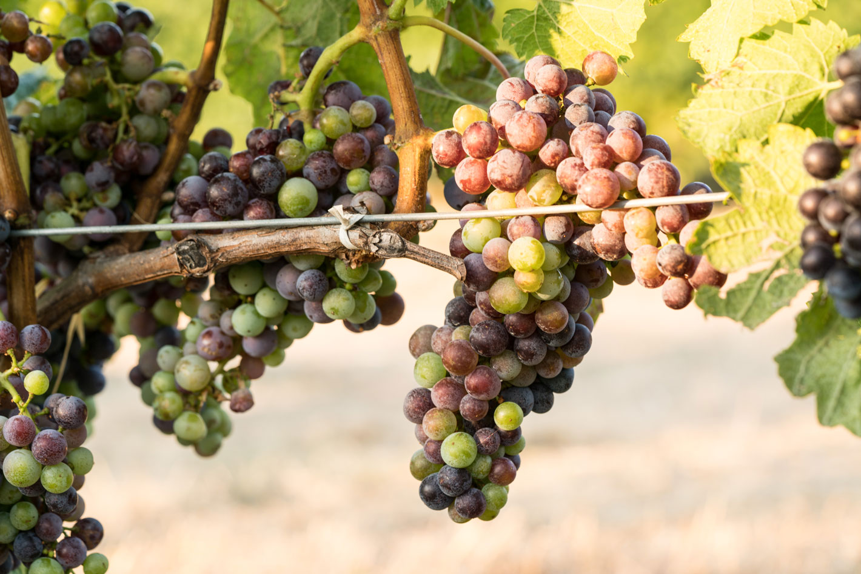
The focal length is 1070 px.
**Question:** Work out how far the green vine leaf at column 766, row 87 is from the camera's viewpoint. Measure in centimetres. Return JSON.
**Answer:** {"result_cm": 38.4}

**Question:** Width across the grape bunch at column 579, row 170, please. Measure in centimetres. Return JSON.
**Answer:** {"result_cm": 12.0}

**Question:** How far back from the lens is the brown woody branch at column 225, row 256 in centimetres? Return JSON.
**Answer:** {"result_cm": 47.1}

**Question:** Is it the grape stem at column 457, row 37 or the grape bunch at column 579, row 170 that's farther from the camera? Return JSON.
**Answer:** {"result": "grape stem"}

